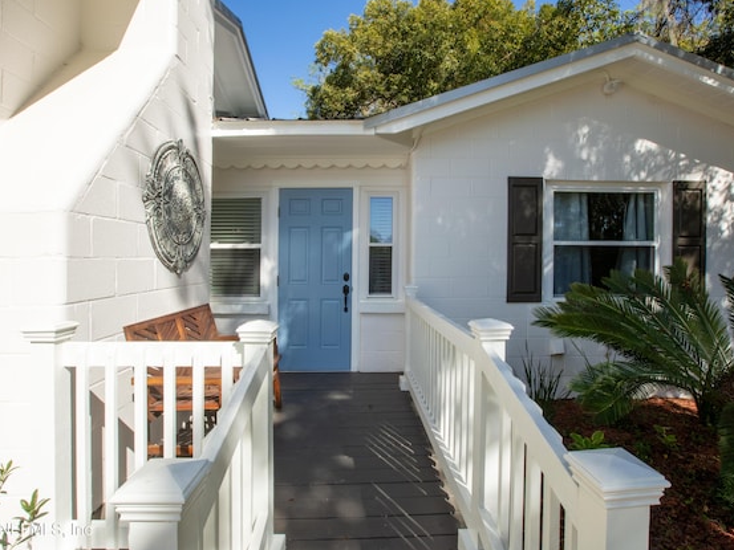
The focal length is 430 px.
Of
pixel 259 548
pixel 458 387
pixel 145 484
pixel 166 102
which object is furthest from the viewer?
pixel 166 102

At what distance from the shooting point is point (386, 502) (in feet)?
8.34

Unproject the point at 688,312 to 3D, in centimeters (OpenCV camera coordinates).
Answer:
(272, 31, 361)

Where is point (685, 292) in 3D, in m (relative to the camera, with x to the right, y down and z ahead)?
(2.58, 0.14, 3.46)

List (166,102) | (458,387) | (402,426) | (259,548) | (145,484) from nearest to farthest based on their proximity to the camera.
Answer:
(145,484) → (259,548) → (458,387) → (166,102) → (402,426)

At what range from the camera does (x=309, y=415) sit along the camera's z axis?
3791 millimetres

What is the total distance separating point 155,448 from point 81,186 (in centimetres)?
152

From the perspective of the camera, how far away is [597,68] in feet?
13.5

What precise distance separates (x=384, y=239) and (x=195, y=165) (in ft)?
7.84

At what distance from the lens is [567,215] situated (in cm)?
466

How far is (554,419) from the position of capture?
3.94m

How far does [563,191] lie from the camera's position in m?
4.62

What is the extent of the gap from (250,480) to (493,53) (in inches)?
522

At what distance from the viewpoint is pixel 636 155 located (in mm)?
4533

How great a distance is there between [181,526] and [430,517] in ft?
6.09

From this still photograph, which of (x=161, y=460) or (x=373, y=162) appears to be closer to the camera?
(x=161, y=460)

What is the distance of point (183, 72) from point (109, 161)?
1370 millimetres

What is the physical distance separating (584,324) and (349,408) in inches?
84.0

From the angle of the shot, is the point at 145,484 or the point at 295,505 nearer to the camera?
the point at 145,484

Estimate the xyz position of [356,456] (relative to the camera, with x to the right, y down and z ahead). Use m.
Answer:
(-0.08, 1.30, 3.06)

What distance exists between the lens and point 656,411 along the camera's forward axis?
13.9 ft

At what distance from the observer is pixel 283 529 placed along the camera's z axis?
2.33 meters

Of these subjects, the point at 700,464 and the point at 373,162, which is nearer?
the point at 700,464
